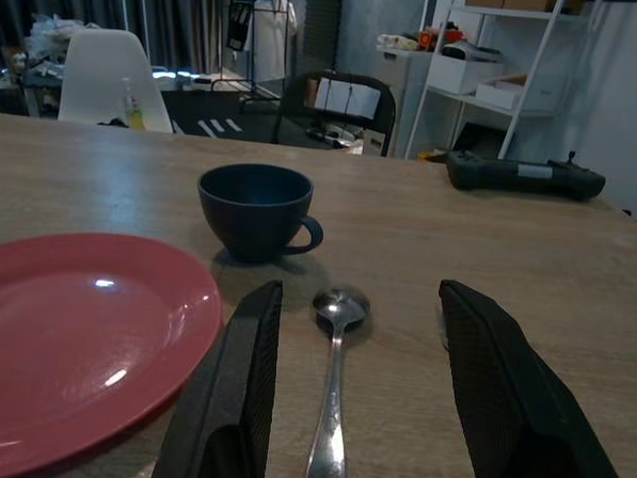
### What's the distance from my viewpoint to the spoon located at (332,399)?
24.4 cm from the camera.

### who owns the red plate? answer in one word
unknown

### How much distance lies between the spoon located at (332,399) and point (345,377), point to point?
Roughly 2.5 cm in a straight line.

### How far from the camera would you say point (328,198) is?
Estimated at 51.1 cm.

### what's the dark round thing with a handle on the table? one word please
cup

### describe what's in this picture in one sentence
a robot gripper is over a wooden table with a metal spoon, a red plate and a dark cup on it, with chairs and a white shelf in the background.

